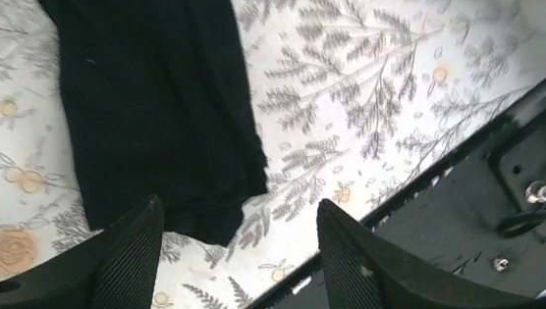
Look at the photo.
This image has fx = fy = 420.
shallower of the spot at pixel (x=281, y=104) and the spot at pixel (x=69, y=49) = spot at pixel (x=69, y=49)
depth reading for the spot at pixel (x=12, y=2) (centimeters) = 21.2
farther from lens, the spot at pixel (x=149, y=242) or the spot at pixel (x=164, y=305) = spot at pixel (x=164, y=305)
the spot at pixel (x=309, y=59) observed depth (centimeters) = 25.0
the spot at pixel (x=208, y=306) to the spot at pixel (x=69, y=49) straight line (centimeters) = 17.0
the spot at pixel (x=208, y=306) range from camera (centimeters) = 26.0
